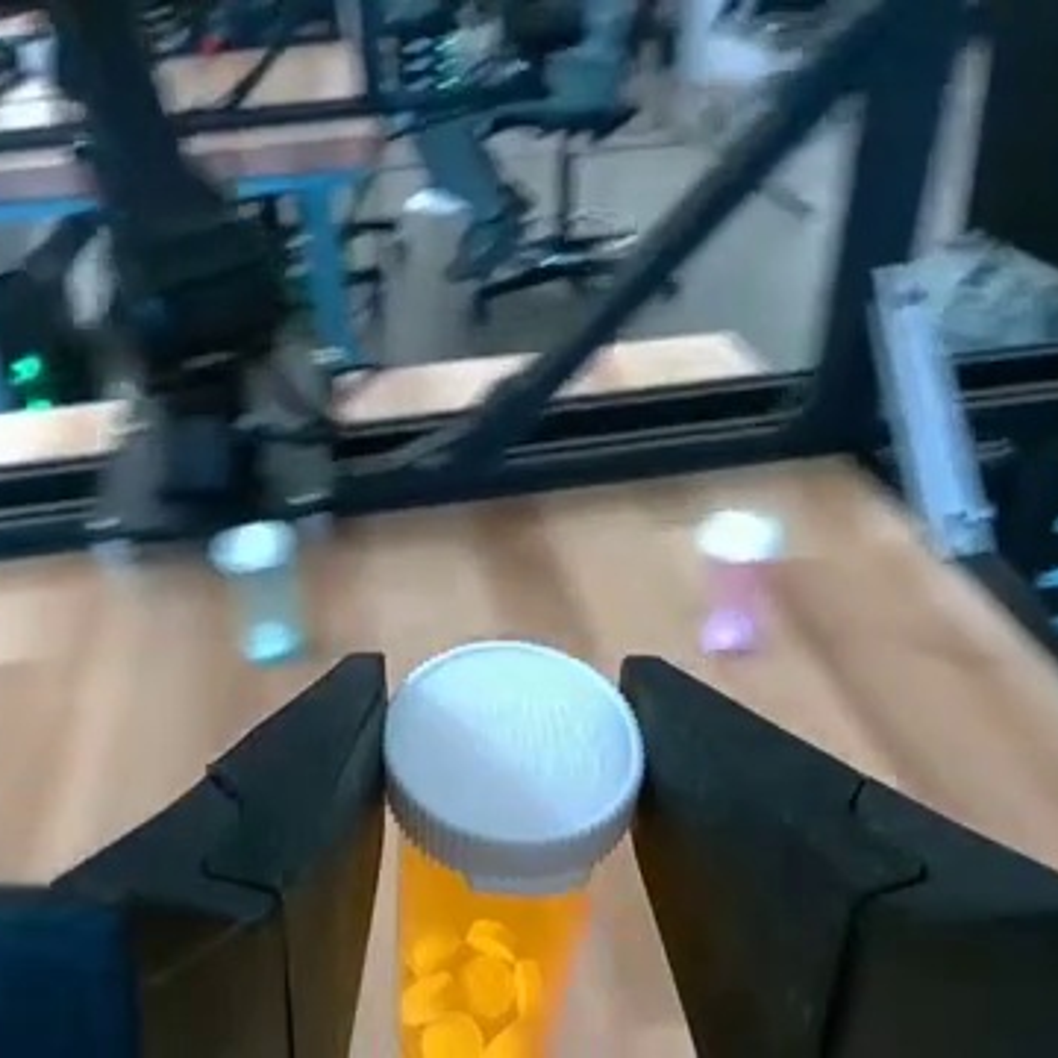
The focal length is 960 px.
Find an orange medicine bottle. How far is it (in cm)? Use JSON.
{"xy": [515, 736], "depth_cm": 9.7}
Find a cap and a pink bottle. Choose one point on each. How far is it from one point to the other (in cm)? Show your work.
Cap: at (254, 548), depth ≈ 40.9 cm
Pink bottle: at (736, 539), depth ≈ 39.3 cm
Offset in the image plane ≈ 20.2 cm
Depth offset = 40.9 - 39.3 = 1.6 cm
Distance = sqrt(offset in the image plane^2 + depth offset^2) = sqrt(20.2^2 + 1.6^2) = 20.3 cm
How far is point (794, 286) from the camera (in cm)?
274.9
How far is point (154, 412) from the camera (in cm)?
50.4
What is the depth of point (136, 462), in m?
0.543
